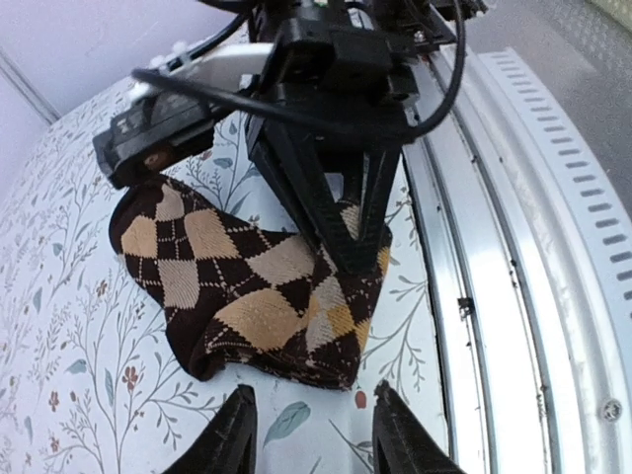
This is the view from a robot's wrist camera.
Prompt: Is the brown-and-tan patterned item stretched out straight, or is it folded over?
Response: The brown-and-tan patterned item is folded over.

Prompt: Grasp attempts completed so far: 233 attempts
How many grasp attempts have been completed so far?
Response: A total of 233 grasp attempts have been completed so far.

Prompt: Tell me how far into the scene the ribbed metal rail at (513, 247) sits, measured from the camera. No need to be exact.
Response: 15 cm

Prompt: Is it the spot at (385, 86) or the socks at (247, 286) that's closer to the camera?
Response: The spot at (385, 86)

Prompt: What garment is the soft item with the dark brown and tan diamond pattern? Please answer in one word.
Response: Sock

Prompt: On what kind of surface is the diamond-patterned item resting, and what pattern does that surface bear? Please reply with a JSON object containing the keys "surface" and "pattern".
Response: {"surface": "cloth", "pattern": "floral"}

